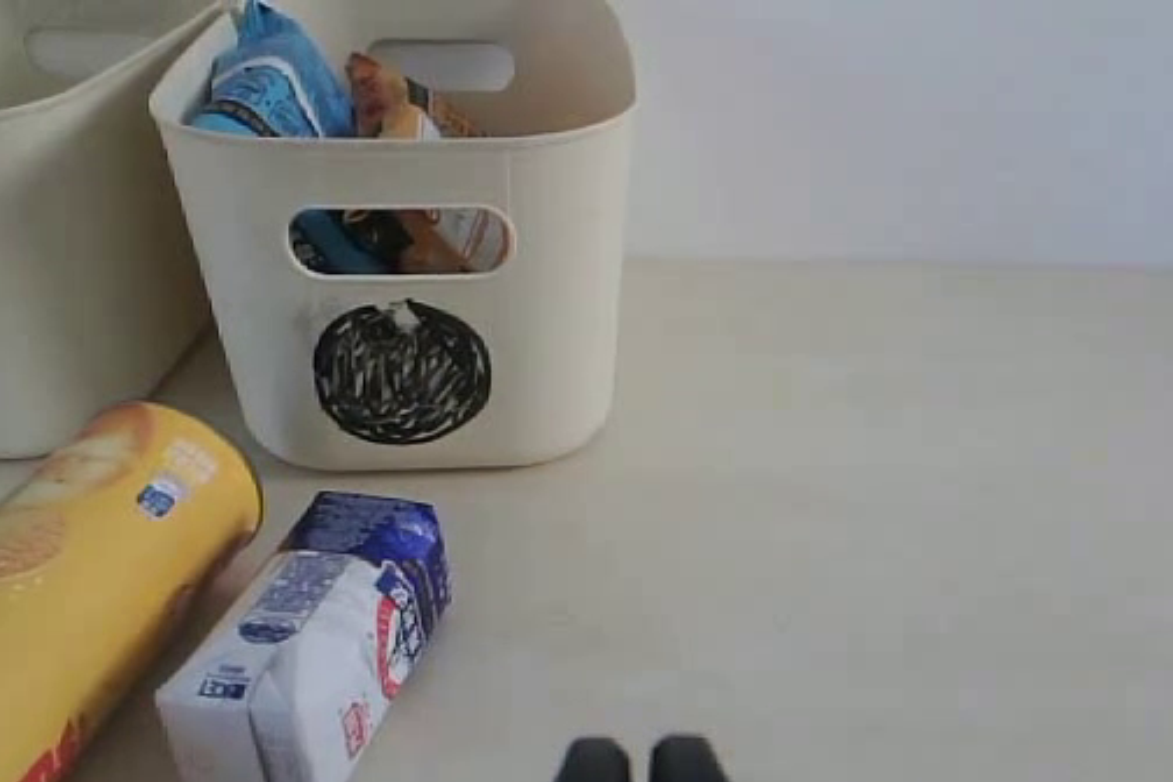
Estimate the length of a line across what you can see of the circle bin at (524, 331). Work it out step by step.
Actual span: about 15.7 cm
Opposite edges: (194, 235), (622, 235)
Apparent span = 622 - 194 = 428 px
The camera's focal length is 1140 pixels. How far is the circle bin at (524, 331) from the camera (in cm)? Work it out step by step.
Depth = focal length * actual span / apparent span = 1140 * 15.7 / 428 = 41.8 cm
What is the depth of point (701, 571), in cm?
43.3
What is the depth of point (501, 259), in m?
0.44
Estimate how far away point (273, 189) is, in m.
0.40
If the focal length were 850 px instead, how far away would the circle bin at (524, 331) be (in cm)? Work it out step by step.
Depth = focal length * actual span / apparent span = 850 * 15.7 / 428 = 31.2 cm
